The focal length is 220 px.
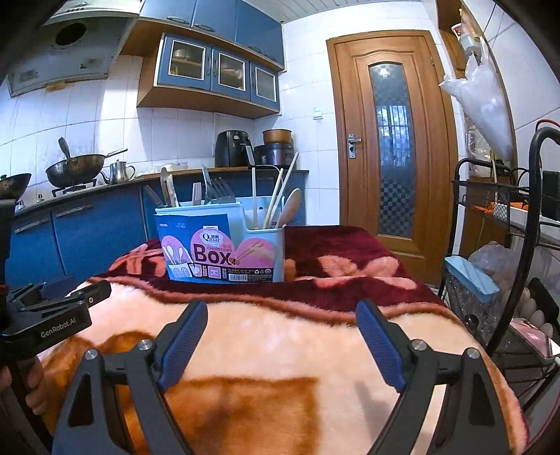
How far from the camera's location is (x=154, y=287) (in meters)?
0.273

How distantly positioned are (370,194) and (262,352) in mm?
1438

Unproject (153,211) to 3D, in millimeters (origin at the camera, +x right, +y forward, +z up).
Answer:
(-499, 733, 122)

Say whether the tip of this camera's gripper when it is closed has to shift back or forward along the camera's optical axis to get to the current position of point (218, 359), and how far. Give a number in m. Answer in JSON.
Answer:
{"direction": "forward", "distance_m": 0.027}

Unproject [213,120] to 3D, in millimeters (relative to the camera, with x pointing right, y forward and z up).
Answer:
(-514, 1398, 935)

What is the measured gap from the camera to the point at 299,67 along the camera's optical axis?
134.2cm

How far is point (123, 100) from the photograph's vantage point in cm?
81.4

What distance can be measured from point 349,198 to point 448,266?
3.734 feet

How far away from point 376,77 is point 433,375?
169.7cm

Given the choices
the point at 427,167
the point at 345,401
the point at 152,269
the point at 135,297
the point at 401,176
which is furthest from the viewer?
the point at 401,176

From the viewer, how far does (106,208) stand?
0.567 metres

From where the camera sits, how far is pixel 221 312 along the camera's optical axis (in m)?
0.221

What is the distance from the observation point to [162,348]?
0.217ft

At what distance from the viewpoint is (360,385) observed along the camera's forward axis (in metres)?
0.122

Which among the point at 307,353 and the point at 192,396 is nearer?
the point at 192,396

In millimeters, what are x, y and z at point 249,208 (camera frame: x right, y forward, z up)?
(-48, 321, 53)

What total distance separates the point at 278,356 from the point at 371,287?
0.497 ft

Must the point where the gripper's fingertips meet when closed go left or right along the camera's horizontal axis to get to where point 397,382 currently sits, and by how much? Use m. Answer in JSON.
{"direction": "right", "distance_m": 0.041}

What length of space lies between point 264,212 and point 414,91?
1.471 m

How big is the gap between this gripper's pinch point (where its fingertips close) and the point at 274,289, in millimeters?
138

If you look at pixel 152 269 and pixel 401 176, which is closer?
pixel 152 269

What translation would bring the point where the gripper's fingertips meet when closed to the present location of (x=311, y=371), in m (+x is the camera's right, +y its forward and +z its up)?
(0.022, 0.012, -0.061)

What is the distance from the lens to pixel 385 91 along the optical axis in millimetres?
1074

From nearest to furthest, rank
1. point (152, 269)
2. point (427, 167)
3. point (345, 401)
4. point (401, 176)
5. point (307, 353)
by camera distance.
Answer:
point (345, 401), point (307, 353), point (152, 269), point (427, 167), point (401, 176)

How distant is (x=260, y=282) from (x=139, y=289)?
0.606ft

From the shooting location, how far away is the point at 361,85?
1152 millimetres

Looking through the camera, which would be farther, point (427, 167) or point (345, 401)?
point (427, 167)
